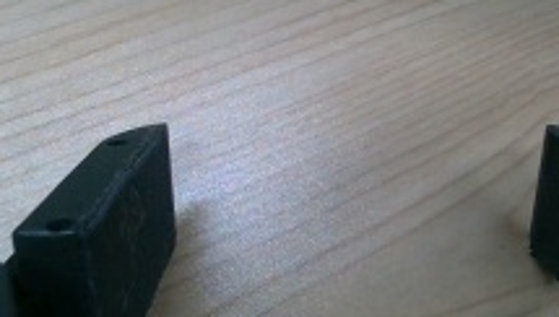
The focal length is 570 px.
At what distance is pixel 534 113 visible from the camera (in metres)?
0.118

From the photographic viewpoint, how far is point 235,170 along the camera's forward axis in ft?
0.370

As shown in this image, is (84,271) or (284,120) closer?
(84,271)

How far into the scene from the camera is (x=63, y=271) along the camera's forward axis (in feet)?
0.216

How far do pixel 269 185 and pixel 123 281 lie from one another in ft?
0.138

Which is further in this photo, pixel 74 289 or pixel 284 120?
pixel 284 120

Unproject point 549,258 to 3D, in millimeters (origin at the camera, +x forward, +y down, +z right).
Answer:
(95, 17, 46)

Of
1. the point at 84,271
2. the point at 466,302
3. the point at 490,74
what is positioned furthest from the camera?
the point at 490,74

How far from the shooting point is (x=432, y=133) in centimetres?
11.6

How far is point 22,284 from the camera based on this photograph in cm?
6.7

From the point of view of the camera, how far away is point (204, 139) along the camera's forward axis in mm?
116

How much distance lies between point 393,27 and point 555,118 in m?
0.040

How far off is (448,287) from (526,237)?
0.019 m

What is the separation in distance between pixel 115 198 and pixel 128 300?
1.4cm

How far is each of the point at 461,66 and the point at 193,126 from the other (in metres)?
0.060

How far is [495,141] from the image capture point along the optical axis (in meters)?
0.115

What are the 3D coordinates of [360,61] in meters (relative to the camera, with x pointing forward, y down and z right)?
(0.124, -0.022, 0.018)

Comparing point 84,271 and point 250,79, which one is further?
point 250,79

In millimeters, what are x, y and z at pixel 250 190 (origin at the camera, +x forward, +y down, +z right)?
(111, 6, -5)

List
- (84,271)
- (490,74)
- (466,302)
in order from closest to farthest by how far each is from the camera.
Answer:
1. (84,271)
2. (466,302)
3. (490,74)

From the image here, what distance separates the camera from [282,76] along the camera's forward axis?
0.402ft

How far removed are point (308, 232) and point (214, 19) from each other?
0.056 metres

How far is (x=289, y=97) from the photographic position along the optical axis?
12.0 centimetres
